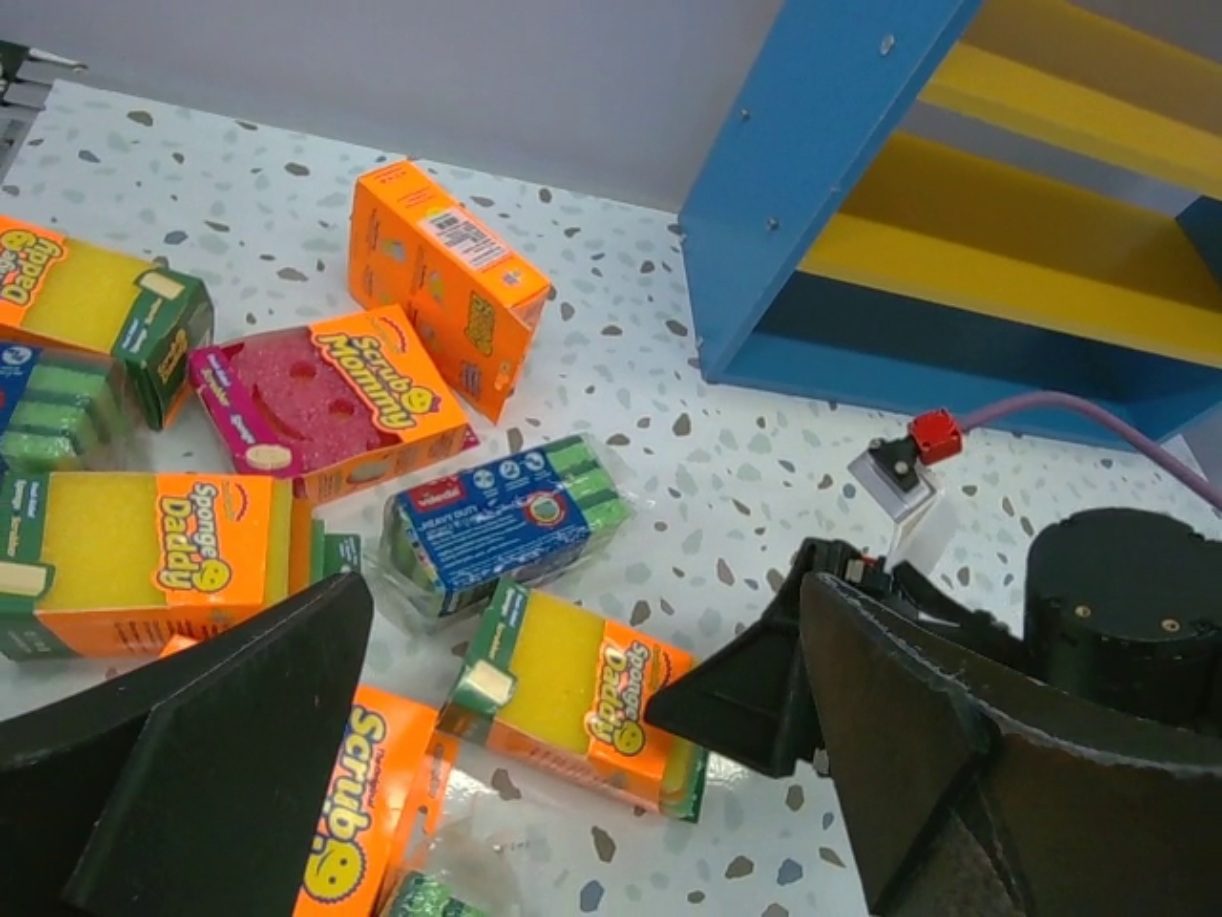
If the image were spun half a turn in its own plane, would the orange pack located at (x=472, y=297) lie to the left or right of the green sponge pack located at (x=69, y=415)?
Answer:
Left.
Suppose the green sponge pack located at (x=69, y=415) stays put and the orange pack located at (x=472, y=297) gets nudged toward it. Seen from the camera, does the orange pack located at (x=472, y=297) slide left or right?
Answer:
Left.
